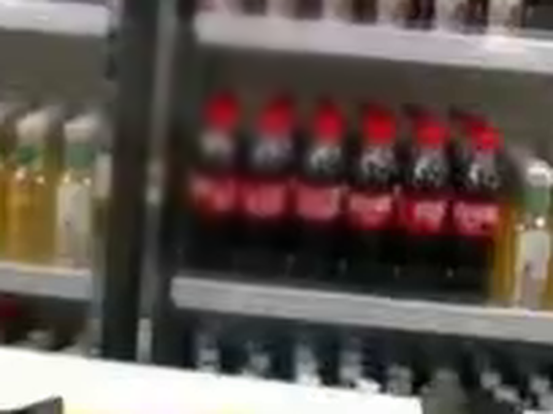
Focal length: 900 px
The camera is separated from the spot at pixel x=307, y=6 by 124 cm.
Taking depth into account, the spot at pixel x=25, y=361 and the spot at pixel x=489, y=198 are 72 cm apart.
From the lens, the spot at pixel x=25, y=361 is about 69 cm away.
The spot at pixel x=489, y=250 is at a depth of 124 cm.
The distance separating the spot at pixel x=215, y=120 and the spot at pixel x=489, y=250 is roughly 41 cm.
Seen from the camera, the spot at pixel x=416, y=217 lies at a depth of 122 cm.
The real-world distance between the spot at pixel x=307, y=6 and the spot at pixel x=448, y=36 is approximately 20 cm.
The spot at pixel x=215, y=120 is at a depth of 121 cm.
